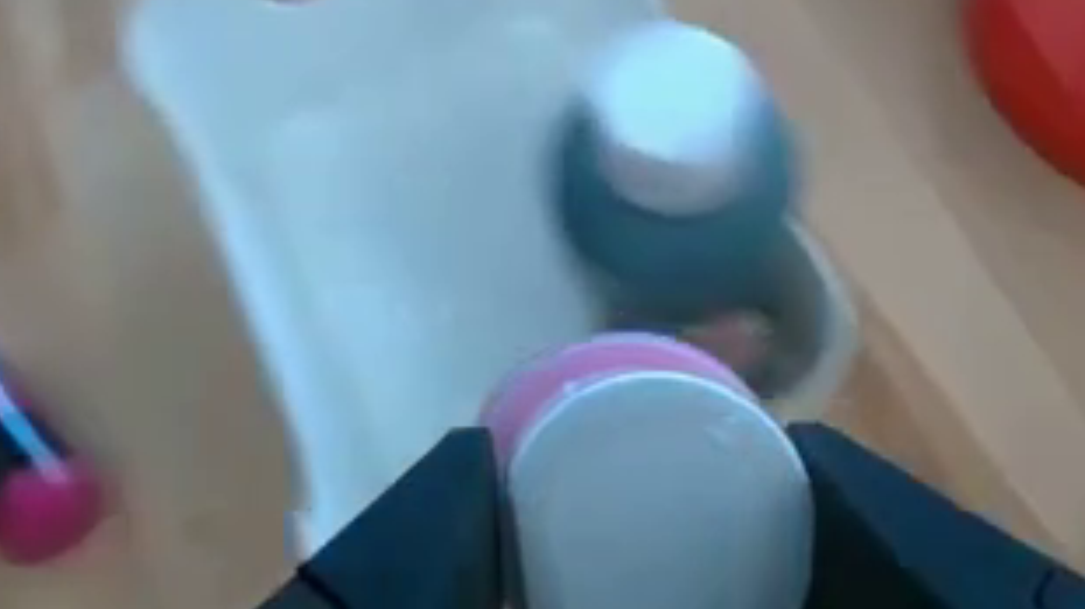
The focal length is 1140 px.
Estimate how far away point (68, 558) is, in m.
0.35
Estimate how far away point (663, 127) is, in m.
0.20
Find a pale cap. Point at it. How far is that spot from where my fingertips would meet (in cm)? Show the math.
Where the fingertips would meet: at (668, 484), depth ≈ 10.9 cm
Pale cap: at (649, 516), depth ≈ 9.1 cm
Ahead = object depth − fingertip depth = 9.1 − 10.9 = -1.8 cm
Right of the fingertips ≈ -0.3 cm
Down from the fingertips ≈ -0.1 cm
Straight-line distance = √(ahead² + right² + down²) = √((-1.8)² + (-0.3)² + (-0.1)²) = 1.8 cm
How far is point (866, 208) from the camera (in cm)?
36.3
